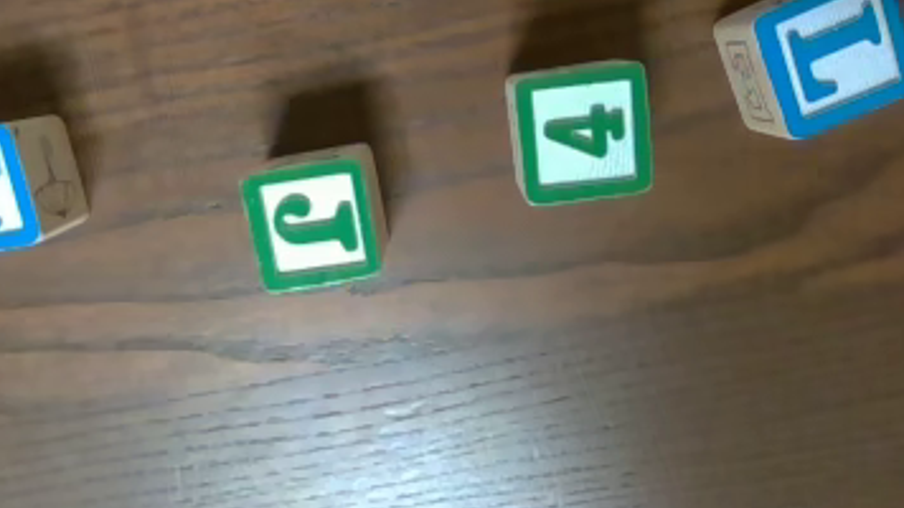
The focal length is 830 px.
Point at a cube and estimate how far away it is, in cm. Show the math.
Pixel: (313, 201)
Edge pixels: (252, 233), (382, 207)
Size in pixels = sqrt((382 - 252)^2 + (233 - 207)^2) = 133 px
Real size ≈ 3.2 cm
Depth = focal length * real size / size in pixels = 830 * 3.2 / 133 = 20.0 cm
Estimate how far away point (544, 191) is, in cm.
19.5
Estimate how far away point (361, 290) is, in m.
0.236
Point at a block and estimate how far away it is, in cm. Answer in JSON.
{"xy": [813, 46], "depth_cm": 18.2}
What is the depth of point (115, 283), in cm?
24.0
